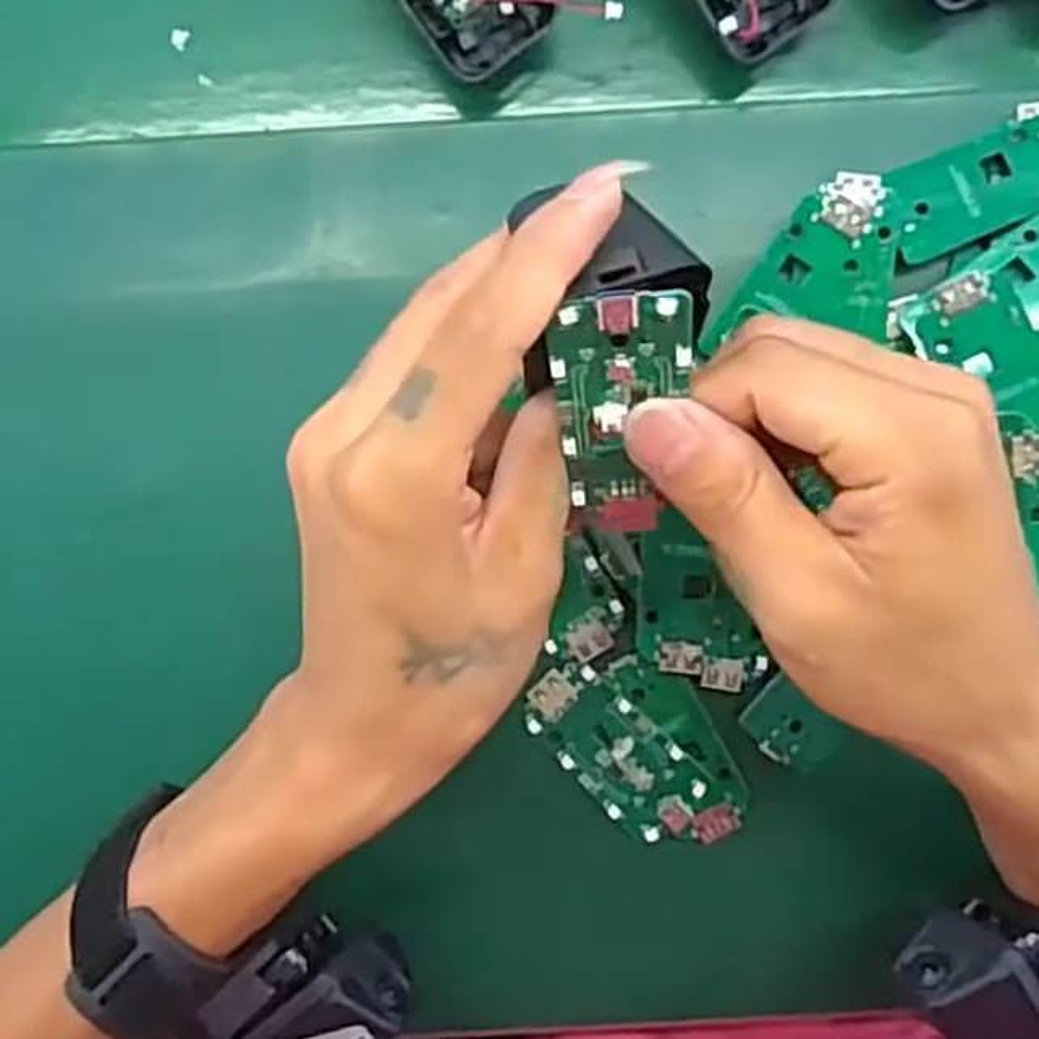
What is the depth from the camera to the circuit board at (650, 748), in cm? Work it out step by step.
Edge pixels: (557, 666), (722, 839)
Actual size across the view: about 7.7 cm
Size in pixels = sqrt((722 - 557)^2 + (839 - 666)^2) = 239 px
Focal length: about 1090 px
Depth = focal length * actual size / size in pixels = 1090 * 7.7 / 239 = 35.1 cm
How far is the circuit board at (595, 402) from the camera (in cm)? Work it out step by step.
Edge pixels: (620, 290), (627, 533)
Actual size across the view: about 5.6 cm
Size in pixels = sqrt((627 - 620)^2 + (533 - 290)^2) = 243 px
Depth = focal length * actual size / size in pixels = 1090 * 5.6 / 243 = 25.1 cm
